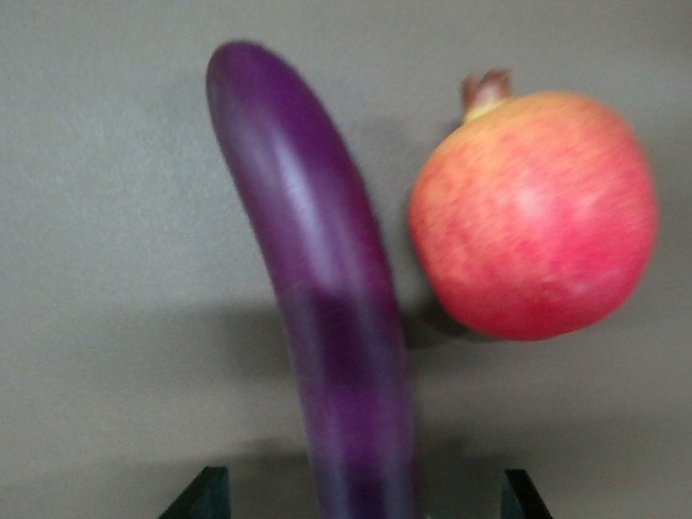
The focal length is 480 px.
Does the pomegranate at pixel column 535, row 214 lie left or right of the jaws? The answer is right.
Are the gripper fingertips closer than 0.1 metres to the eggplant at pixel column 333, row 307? yes
